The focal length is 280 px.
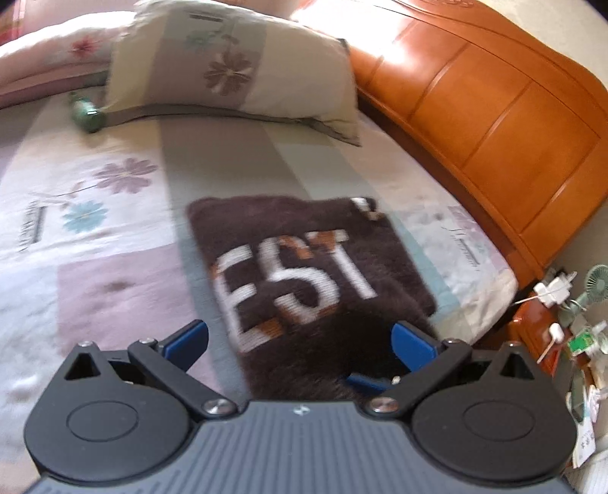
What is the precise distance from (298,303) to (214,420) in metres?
0.20

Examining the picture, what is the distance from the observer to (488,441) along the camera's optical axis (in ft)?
0.14

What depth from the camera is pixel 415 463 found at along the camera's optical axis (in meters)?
0.04

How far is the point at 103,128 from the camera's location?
461 mm

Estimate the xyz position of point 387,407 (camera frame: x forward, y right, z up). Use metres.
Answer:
(0.061, 0.022, -0.037)

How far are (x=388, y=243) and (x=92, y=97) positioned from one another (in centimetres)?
78.3

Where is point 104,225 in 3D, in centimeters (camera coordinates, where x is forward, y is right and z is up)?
(32.4, -27.1, 4.6)

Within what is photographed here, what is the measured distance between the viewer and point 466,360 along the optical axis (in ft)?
0.27

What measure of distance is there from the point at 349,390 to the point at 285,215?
209 mm

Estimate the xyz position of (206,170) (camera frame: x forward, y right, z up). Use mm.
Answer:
(465, -163, 155)

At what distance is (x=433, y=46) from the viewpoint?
2.191ft

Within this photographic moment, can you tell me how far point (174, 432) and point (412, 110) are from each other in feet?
3.24

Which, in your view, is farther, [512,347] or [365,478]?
[512,347]

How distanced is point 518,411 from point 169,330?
0.30 m

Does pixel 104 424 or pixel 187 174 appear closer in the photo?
pixel 104 424

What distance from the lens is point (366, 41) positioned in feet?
2.82

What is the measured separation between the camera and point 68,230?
29.5 centimetres

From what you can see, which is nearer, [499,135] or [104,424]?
[104,424]

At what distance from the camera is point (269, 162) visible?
1.769ft

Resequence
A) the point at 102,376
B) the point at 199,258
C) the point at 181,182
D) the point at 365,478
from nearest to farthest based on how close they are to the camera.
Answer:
the point at 365,478
the point at 102,376
the point at 199,258
the point at 181,182

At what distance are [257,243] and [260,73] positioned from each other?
1.595 ft

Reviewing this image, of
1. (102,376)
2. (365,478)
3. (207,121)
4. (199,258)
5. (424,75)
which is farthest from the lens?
(424,75)

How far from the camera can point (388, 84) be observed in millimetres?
831
